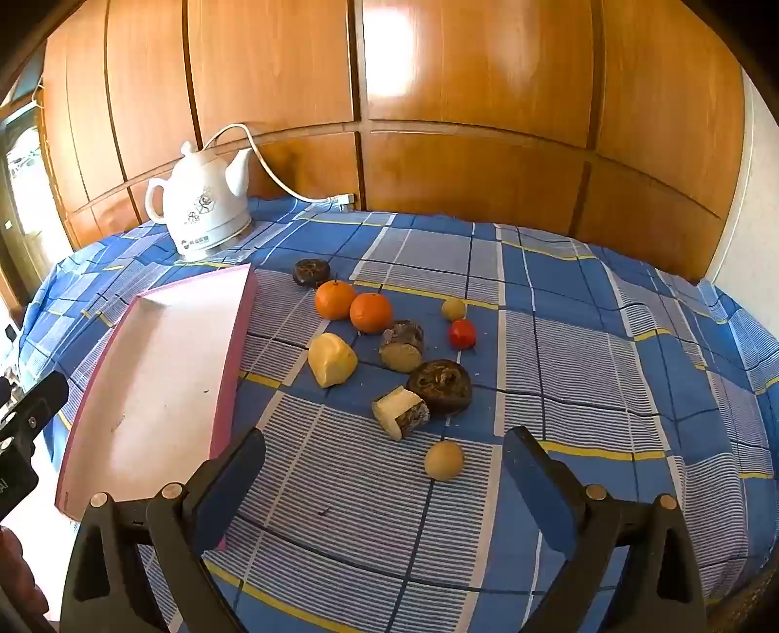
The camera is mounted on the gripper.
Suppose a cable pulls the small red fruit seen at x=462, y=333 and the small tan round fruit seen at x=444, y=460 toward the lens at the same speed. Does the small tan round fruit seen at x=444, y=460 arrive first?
Yes

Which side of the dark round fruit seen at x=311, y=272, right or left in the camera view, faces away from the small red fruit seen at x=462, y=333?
Left

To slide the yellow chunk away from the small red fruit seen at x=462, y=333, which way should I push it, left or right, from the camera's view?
Left

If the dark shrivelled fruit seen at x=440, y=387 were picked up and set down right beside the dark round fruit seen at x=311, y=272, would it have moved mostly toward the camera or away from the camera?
Away from the camera

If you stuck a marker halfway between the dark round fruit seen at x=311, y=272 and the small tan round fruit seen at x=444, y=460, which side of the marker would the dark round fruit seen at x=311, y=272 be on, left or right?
Left

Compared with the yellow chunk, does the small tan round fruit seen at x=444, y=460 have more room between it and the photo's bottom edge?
No

